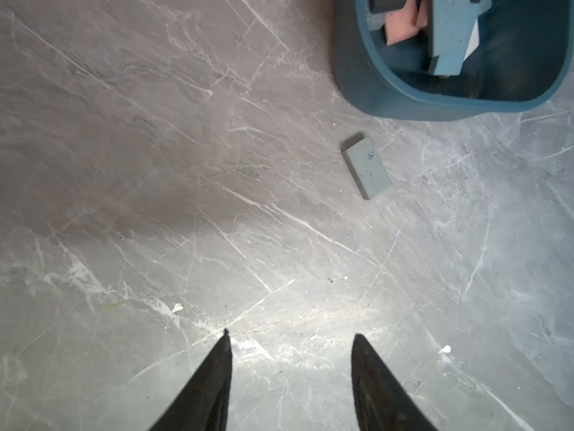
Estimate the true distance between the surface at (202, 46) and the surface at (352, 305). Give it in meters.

0.227 meters

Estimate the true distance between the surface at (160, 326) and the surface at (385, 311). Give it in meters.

0.186 meters

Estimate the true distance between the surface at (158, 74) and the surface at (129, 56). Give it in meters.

0.020 meters

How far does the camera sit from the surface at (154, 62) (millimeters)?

173 millimeters

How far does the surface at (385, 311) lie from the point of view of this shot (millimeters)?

217 millimeters

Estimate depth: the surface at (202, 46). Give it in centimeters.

17.8 centimeters

